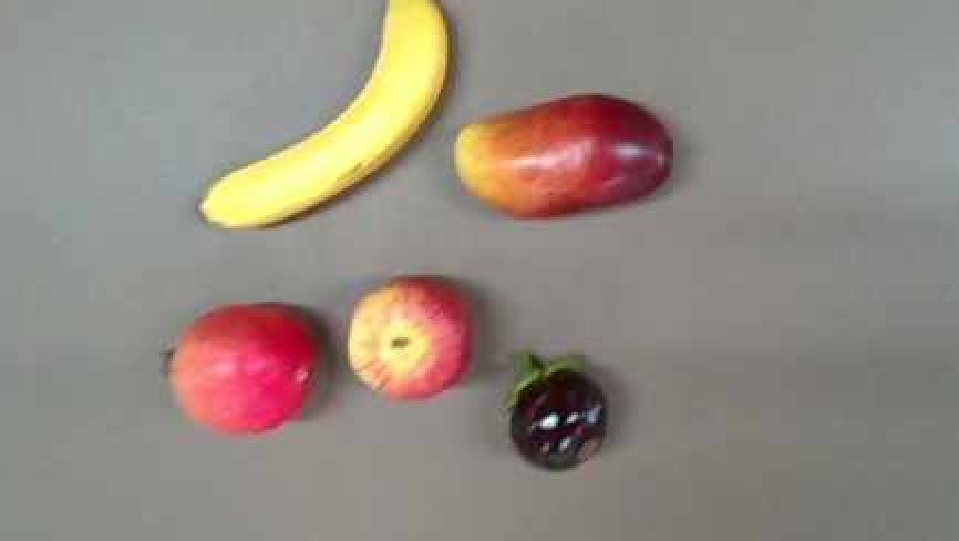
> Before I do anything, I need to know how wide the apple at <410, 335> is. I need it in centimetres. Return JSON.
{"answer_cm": 6.8}
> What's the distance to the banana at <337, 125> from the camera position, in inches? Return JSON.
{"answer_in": 19.5}
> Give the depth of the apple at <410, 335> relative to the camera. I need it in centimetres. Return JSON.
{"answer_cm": 47.7}
